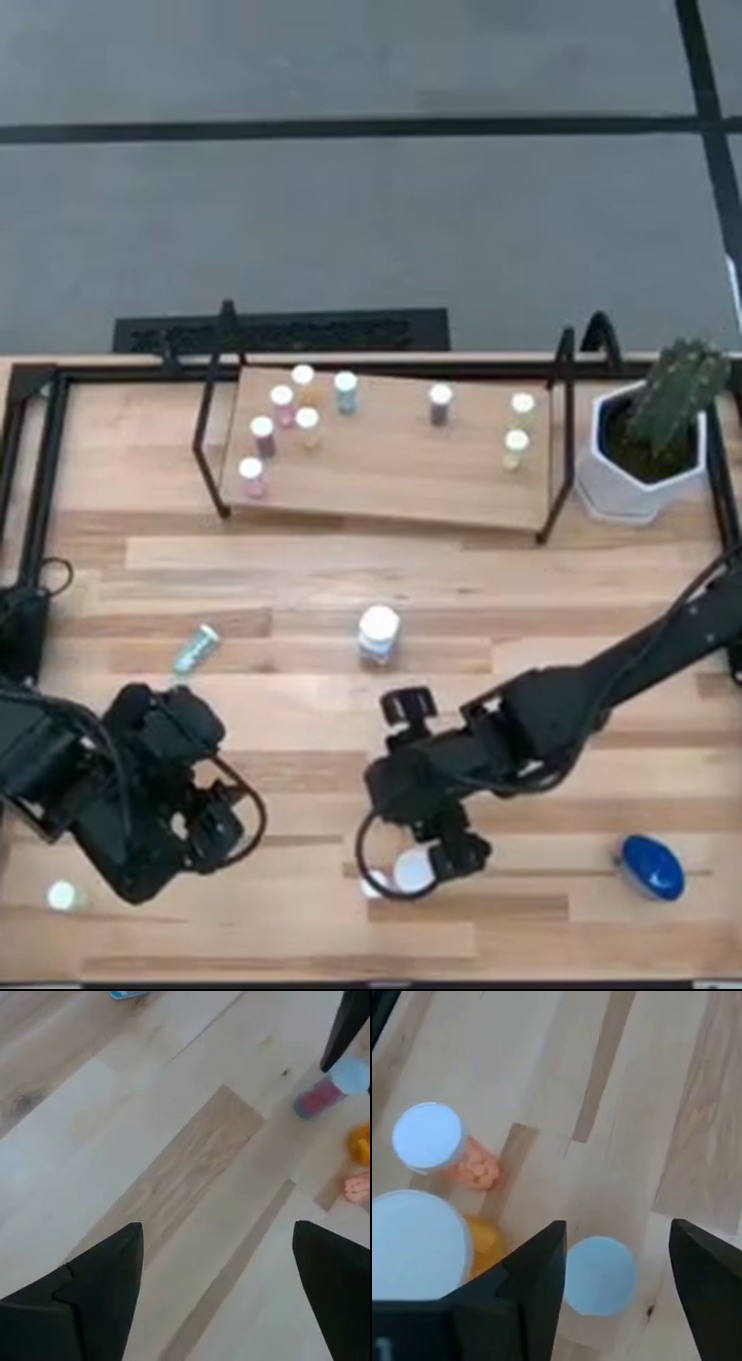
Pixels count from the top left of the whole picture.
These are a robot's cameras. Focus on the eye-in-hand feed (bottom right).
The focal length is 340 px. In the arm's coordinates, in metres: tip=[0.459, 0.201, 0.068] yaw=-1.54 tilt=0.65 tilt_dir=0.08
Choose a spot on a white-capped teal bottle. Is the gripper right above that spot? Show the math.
White-capped teal bottle: pixel (599, 1276)
Where the gripper would land: (621, 1236)
Gap right in the image ≈ -0.007 m
Gap up in the image ≈ -0.013 m
Image right, in the arm's axes = (cos(yaw), sin(yaw)) = (cos(-1.54), sin(-1.54)) = (0.031, -1.000)
Image up, in the arm's axes = (-sin(yaw), cos(yaw)) = (1.000, 0.031)
Move = gap right × image right + gap up × image up = -0.007 × (0.031, -1.000) + (-0.013) × (1.000, 0.031) = (-0.013, 0.007) m
New position = tip + move = (0.459, 0.201) + (-0.013, 0.007) = (0.446, 0.208) m
Length of the move = √((-0.013)² + 0.007²) = 0.015 m
Lined up (within 0.02 m)? 0.015 < 0.02, so yes
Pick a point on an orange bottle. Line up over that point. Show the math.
Orange bottle: pixel (410, 1244)
Where the gripper would land: (621, 1236)
Gap right in the image ≈ -0.070 m
Gap up in the image ≈ -0.003 m
Image right, in the arm's axes = (cos(yaw), sin(yaw)) = (cos(-1.54), sin(-1.54)) = (0.031, -1.000)
Image up, in the arm's axes = (-sin(yaw), cos(yaw)) = (1.000, 0.031)
Move = gap right × image right + gap up × image up = -0.070 × (0.031, -1.000) + (-0.003) × (1.000, 0.031) = (-0.005, 0.070) m
New position = tip + move = (0.459, 0.201) + (-0.005, 0.070) = (0.454, 0.271) m
Length of the move = √((-0.005)² + 0.070²) = 0.070 m
Lined up before the move (within 0.02 m)? 0.070 ≥ 0.02, so no
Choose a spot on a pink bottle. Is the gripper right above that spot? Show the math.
Pink bottle: pixel (441, 1145)
Where the gripper would land: (621, 1236)
Gap right in the image ≈ -0.066 m
Gap up in the image ≈ 0.033 m
Image right, in the arm's axes = (cos(yaw), sin(yaw)) = (cos(-1.54), sin(-1.54)) = (0.031, -1.000)
Image up, in the arm's axes = (-sin(yaw), cos(yaw)) = (1.000, 0.031)
Move = gap right × image right + gap up × image up = -0.066 × (0.031, -1.000) + 0.033 × (1.000, 0.031) = (0.031, 0.067) m
New position = tip + move = (0.459, 0.201) + (0.031, 0.067) = (0.490, 0.268) m
Length of the move = √(0.031² + 0.067²) = 0.074 m
Lined up (within 0.02 m)? 0.074 ≥ 0.02, so no
